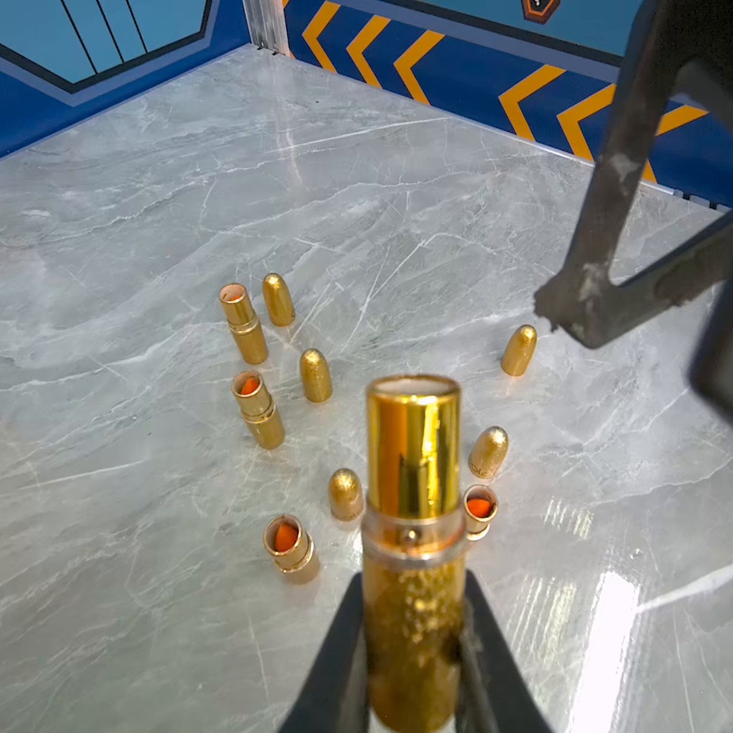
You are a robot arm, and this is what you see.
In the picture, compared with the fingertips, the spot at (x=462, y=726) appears lower.
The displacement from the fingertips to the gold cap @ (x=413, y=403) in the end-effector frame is 0 mm to the left, 53 mm up and 7 mm back.
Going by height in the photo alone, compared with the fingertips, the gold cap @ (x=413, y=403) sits higher.
